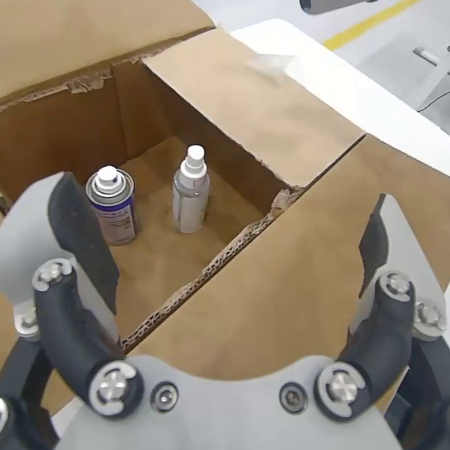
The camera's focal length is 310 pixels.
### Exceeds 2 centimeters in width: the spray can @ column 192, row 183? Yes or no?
Yes.

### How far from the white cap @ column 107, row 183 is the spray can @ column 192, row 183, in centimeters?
8 centimeters.

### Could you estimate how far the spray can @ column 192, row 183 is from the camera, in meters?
0.30 meters.

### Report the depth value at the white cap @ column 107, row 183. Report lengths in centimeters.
28 centimeters.

